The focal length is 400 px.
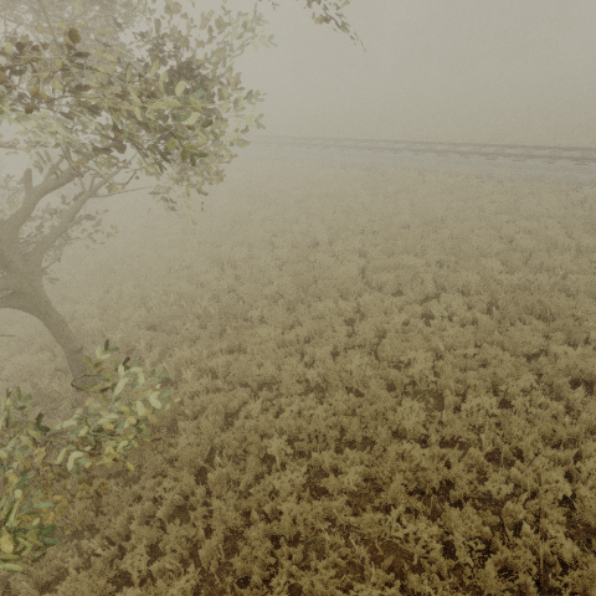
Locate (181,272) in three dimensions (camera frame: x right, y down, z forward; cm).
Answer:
(-421, -94, 1444)

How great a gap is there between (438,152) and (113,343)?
18.0 metres

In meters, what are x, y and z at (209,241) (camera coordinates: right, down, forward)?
(-3.50, -2.25, 15.62)

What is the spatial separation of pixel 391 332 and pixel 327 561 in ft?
17.7

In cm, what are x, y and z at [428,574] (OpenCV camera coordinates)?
(186, 391, 575)

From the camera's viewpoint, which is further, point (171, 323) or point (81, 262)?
point (81, 262)

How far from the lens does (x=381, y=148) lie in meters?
22.4

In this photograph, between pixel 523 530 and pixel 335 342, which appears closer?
pixel 523 530

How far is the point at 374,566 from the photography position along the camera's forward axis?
5949mm

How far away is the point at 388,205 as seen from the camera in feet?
53.6

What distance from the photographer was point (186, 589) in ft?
18.9

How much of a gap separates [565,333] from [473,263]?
315cm

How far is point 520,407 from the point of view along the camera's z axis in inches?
300

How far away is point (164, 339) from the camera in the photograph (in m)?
10.5

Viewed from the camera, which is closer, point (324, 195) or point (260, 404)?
point (260, 404)

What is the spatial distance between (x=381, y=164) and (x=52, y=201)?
18.0 meters

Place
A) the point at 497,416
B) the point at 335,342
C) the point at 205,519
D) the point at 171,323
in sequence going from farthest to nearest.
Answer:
the point at 171,323, the point at 335,342, the point at 497,416, the point at 205,519

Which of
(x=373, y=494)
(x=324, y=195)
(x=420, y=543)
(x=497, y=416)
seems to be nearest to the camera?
(x=420, y=543)

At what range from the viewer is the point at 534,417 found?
23.8 feet

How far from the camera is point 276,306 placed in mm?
11504

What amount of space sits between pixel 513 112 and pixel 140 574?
106 feet
